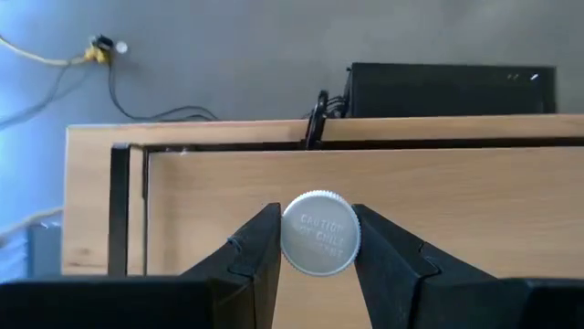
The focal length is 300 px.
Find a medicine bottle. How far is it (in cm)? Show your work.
Location: (318, 233)
Edge pixels: (321, 190), (321, 275)
Span in pixels = 275 − 190 = 85 px
True span ≈ 2.7 cm
Depth = focal length × true span / span in pixels = 300 × 2.7 / 85 = 9.5 cm
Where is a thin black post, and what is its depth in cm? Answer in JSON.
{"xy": [119, 208], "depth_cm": 16.6}
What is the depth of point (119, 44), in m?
1.225
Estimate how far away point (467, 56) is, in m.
1.100
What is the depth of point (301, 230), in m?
0.096
